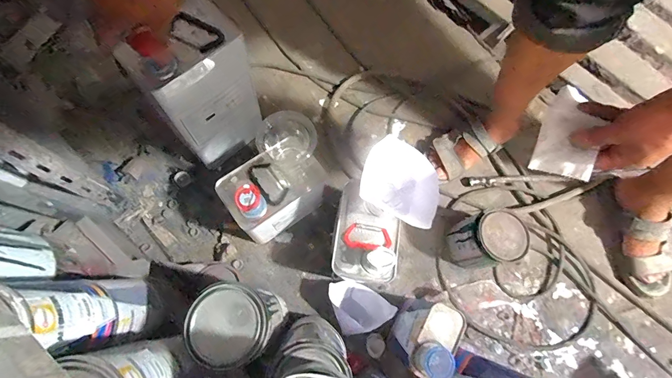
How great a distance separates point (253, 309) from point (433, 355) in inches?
10.73

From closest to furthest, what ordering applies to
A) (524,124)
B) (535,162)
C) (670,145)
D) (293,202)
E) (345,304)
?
(670,145)
(535,162)
(293,202)
(345,304)
(524,124)

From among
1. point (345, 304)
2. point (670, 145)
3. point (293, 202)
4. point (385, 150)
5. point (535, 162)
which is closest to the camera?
point (670, 145)

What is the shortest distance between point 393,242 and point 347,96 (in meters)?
0.419

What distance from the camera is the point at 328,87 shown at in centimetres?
85.0

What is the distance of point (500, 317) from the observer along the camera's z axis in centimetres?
70.9

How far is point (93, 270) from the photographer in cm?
51.0

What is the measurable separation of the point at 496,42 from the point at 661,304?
2.355 feet

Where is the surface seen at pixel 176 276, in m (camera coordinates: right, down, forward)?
(-0.315, 0.173, 0.664)

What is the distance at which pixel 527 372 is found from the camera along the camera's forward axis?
0.669 meters

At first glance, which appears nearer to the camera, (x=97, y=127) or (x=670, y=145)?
(x=670, y=145)

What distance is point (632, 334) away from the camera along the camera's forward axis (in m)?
0.699

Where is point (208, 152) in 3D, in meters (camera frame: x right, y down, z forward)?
(-0.260, -0.075, 0.686)

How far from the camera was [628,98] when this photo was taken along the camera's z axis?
33.44 inches

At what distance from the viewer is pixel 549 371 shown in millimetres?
665

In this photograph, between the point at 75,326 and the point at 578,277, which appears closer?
the point at 75,326

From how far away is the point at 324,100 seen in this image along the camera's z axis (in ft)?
2.753

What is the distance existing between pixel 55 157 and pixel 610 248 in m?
1.073

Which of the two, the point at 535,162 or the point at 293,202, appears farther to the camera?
the point at 293,202

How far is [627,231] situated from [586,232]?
7.0 cm

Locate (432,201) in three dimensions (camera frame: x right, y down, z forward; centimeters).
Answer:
(14.3, 1.8, 49.7)

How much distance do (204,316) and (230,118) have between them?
14.80 inches

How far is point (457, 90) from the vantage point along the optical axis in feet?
2.875
